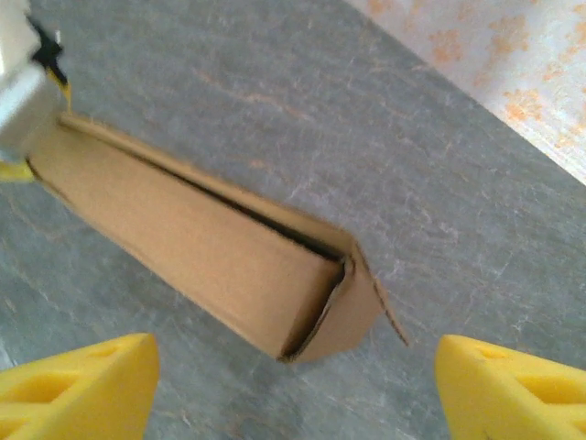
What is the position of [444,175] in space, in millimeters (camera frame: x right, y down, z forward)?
(194, -54, 469)

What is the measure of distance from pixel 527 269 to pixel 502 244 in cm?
3.9

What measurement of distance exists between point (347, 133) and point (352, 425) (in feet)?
1.130

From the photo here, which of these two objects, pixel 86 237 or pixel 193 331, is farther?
pixel 86 237

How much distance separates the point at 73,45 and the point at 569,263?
72.2cm

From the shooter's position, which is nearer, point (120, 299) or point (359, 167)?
point (120, 299)

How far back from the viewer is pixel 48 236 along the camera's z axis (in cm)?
37.7

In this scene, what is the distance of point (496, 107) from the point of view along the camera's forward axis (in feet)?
1.724

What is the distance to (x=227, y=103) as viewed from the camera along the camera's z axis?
0.488 meters

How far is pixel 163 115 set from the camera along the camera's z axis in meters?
0.467

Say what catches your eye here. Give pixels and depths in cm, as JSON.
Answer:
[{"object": "paper box", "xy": [211, 248], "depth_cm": 18.0}]

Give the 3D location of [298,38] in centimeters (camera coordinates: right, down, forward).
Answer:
(0.4, -28.3, 56.6)

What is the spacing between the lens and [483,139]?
507 millimetres

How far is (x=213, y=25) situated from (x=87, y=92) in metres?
0.219

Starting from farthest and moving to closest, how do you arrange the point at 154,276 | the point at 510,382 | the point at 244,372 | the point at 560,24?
the point at 560,24 > the point at 154,276 > the point at 244,372 > the point at 510,382

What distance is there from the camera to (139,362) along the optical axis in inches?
3.31

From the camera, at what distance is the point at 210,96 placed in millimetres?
490

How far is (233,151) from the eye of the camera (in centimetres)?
45.2
